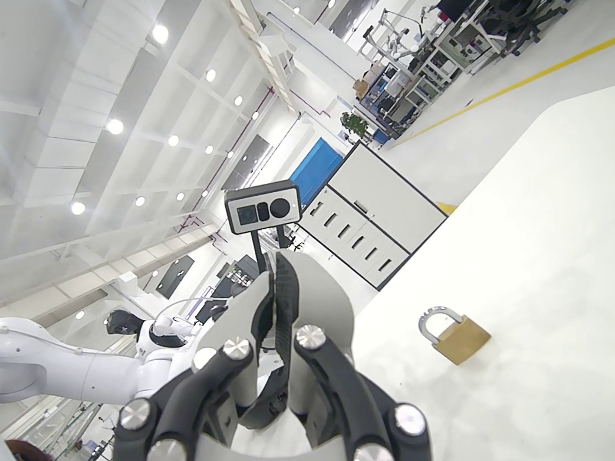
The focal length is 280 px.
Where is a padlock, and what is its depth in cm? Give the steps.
Location: (461, 337)
Opposite edges: (437, 351), (464, 315)
Size in the image = √((464 - 437)² + (351 - 315)²) = 45 px
True size ≈ 4.2 cm
Distance from the camera = focal length × true size / size in the image = 280 × 4.2 / 45 = 26.1 cm
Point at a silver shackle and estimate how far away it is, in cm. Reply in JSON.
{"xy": [451, 313], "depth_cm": 26.3}
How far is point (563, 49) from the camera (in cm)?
215.6
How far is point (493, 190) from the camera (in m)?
0.42
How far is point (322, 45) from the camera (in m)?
4.80
